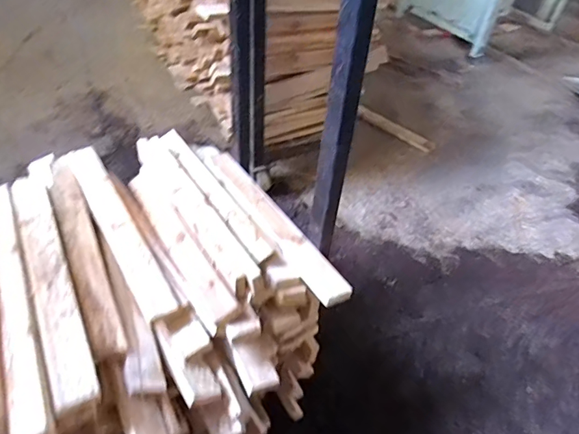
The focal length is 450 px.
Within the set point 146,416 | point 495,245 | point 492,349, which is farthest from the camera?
point 495,245

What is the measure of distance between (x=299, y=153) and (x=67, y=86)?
4.281ft

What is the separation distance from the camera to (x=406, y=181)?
185.6 centimetres

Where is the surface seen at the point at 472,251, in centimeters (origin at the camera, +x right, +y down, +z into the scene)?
(64.3, 12.0, 159.1)

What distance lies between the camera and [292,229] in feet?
2.86

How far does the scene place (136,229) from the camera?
86.0cm

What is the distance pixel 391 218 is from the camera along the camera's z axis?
168.7cm

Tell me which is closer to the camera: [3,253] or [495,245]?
[3,253]

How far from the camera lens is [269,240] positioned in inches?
33.24

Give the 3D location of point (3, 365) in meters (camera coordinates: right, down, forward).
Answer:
(-0.377, 0.196, 0.598)

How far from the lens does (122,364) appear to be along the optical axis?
683 millimetres

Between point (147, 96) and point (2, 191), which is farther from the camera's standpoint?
point (147, 96)

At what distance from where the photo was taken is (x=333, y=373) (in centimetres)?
120.3

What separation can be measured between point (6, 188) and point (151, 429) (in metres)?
0.54

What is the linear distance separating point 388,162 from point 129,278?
1.38m

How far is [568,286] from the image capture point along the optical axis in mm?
1519

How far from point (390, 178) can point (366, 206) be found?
22.1 centimetres

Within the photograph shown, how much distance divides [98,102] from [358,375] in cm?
164.1

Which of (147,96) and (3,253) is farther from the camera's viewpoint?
(147,96)

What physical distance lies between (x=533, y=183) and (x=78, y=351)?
1.89 meters

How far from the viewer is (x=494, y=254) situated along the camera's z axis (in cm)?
160.1

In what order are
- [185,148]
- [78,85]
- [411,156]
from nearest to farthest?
[185,148] → [411,156] → [78,85]

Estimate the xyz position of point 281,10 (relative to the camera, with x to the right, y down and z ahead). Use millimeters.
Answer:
(-23, -615, 1346)
